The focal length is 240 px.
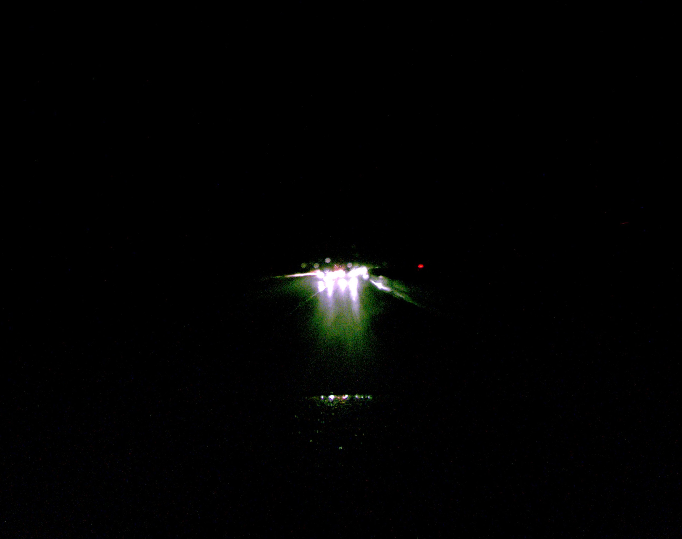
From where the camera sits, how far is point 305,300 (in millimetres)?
13413

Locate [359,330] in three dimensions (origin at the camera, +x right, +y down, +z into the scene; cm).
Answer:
(7, 26, 106)

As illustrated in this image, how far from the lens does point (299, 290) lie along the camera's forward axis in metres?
20.3

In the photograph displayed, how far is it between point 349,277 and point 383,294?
2863cm

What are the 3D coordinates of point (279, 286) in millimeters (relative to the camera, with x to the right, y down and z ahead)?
(-6539, 1525, 25052)

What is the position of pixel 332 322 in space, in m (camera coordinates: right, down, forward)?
(-0.30, 1.59, 7.51)

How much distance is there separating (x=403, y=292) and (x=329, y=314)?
18.1ft

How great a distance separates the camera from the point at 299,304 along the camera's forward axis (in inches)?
467

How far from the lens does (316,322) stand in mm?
7767

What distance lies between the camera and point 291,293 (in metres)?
17.4

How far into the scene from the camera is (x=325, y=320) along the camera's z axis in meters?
8.04

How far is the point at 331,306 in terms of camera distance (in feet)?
36.2

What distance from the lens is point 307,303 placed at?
12175 millimetres

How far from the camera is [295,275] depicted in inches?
2134
